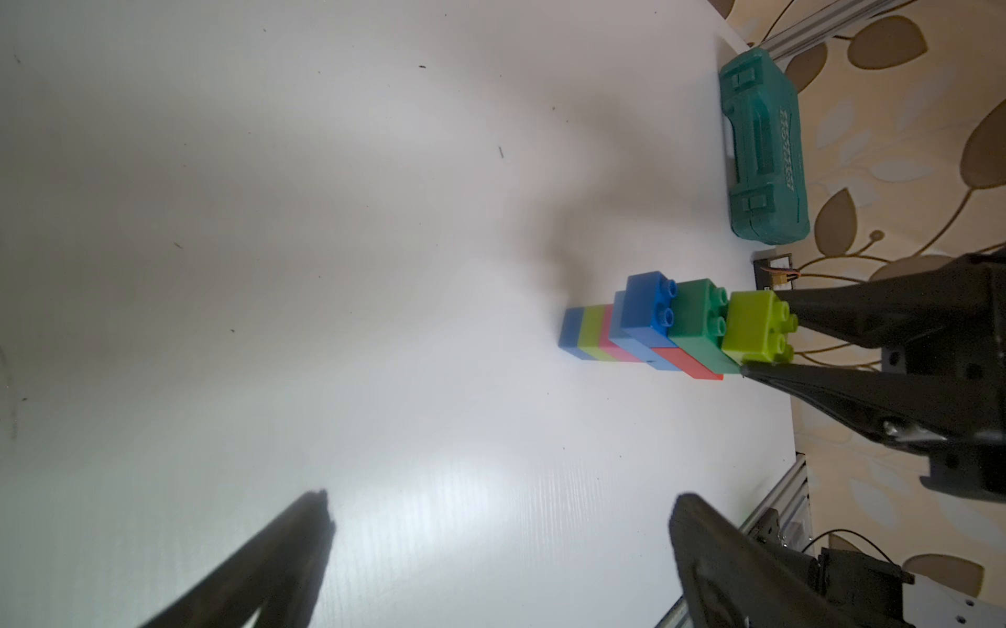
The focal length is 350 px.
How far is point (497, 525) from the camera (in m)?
0.231
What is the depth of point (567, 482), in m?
0.273
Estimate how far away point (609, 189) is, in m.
0.332
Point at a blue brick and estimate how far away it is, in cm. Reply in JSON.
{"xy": [574, 315], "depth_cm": 27.6}
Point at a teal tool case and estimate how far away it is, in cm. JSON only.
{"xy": [760, 105], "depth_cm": 49.1}
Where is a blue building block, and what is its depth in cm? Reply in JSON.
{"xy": [647, 317], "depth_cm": 20.3}
